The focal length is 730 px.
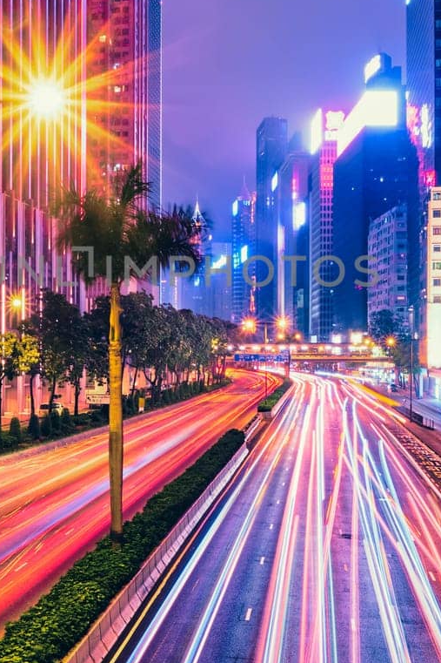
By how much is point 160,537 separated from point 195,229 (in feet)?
38.9

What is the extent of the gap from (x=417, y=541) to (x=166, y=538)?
437 inches

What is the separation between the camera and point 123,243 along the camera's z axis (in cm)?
2703

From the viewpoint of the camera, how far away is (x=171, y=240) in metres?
28.3

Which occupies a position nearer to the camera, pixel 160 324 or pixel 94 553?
pixel 94 553

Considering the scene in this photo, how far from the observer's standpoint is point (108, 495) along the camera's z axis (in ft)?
126

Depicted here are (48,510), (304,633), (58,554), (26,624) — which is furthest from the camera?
(48,510)

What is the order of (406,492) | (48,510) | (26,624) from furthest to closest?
(406,492) → (48,510) → (26,624)

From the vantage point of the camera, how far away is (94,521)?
32.6 meters

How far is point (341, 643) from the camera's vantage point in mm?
21324

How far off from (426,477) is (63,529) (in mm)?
25625

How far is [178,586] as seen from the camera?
2568 cm

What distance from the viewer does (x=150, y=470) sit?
148ft

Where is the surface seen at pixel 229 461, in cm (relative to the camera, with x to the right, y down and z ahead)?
(43, 795, 4648)

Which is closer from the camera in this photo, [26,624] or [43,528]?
[26,624]

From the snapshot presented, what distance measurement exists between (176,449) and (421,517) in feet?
68.1

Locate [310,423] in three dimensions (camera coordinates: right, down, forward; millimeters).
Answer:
(8882, 9079, 75418)

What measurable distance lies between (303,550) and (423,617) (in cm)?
742

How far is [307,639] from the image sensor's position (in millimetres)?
21469

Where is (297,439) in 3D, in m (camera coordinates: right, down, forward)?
(6.46, 9.00, 63.75)

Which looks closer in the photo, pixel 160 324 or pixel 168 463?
pixel 168 463

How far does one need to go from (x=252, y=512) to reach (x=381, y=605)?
1301 centimetres

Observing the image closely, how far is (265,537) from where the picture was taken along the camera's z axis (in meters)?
32.2
